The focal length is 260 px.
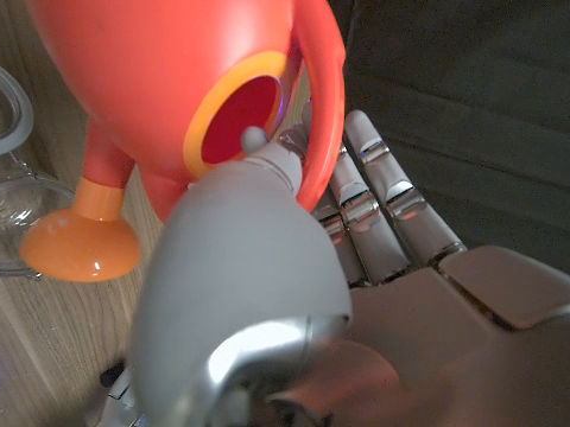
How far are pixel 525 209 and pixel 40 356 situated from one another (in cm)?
86.6

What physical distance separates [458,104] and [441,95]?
1.61 inches

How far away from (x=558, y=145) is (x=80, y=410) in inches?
37.24

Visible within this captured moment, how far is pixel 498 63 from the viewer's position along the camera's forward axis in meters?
0.462

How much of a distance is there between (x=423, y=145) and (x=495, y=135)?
14.1cm

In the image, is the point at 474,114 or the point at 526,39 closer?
the point at 526,39

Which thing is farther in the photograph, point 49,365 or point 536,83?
point 536,83

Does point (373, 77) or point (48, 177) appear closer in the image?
point (48, 177)

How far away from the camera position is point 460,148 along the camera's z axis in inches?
21.56

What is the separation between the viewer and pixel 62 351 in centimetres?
39.5

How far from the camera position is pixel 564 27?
1.309 feet

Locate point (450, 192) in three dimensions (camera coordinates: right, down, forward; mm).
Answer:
(398, -46, 592)

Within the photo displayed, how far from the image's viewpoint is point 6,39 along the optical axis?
0.825 feet

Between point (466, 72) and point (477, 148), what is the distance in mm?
146

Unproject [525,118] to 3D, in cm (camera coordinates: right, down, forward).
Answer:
(47.2, -17.3, 46.9)

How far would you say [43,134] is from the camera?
293 mm

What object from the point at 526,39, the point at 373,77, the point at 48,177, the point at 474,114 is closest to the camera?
the point at 48,177

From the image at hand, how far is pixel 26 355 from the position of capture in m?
0.359

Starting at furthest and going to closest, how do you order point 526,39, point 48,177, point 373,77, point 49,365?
point 373,77
point 526,39
point 49,365
point 48,177

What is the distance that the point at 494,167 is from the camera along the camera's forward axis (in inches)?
20.67

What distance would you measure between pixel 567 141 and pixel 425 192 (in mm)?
269

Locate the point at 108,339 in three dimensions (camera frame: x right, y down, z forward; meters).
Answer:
(-0.273, 0.183, 0.448)

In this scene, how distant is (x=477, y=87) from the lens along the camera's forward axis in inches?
19.36
